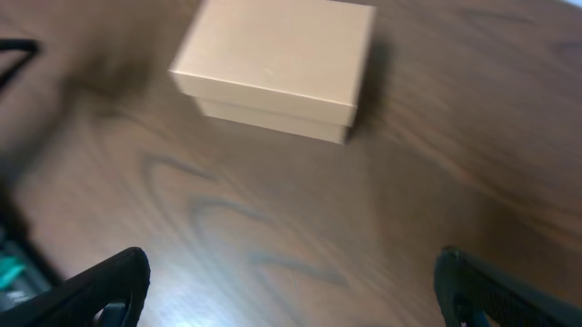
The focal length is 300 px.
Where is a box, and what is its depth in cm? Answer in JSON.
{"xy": [269, 63], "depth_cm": 30.4}
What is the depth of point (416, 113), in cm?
39.0
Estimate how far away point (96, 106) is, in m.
0.428
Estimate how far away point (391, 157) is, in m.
0.373
